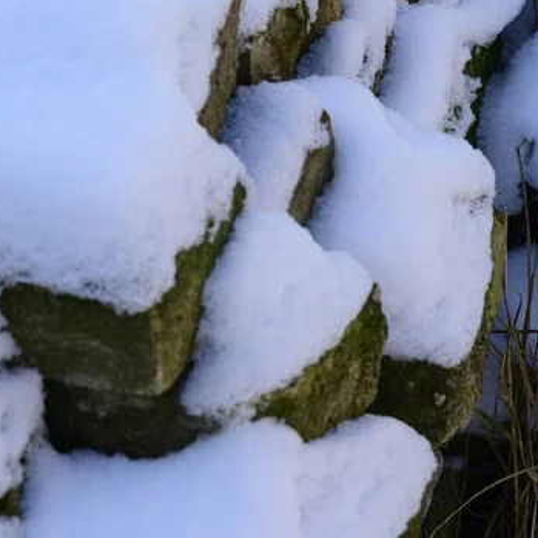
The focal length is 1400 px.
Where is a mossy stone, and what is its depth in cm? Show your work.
Pixel: (181, 429)
Opposite edges: (48, 435), (378, 370)
Size in the image = √((378 − 48)² + (435 − 370)²) = 336 px
Physical size ≈ 32.0 cm
Depth = focal length × physical size / size in the image = 1400 × 32.0 / 336 = 133.3 cm
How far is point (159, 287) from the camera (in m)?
1.188
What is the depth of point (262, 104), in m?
1.499
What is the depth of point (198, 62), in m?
1.346
